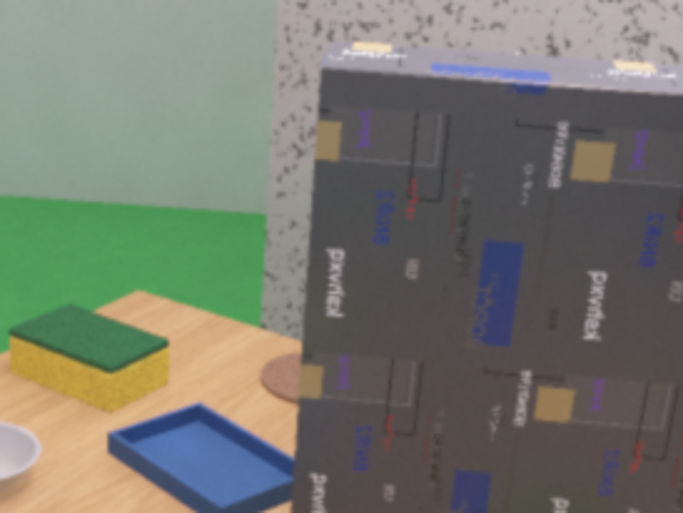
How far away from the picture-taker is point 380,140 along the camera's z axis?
2.068 ft

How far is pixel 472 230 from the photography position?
64.2 centimetres

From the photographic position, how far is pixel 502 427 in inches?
26.57

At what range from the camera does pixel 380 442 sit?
2.238 feet

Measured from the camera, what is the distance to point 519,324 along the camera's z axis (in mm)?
656

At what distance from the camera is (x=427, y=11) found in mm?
1200

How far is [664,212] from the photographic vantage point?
2.079 feet

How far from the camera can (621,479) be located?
681 millimetres

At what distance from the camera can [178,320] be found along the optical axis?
1117 millimetres

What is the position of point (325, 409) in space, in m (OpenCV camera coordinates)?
(-0.008, 0.074, 0.678)
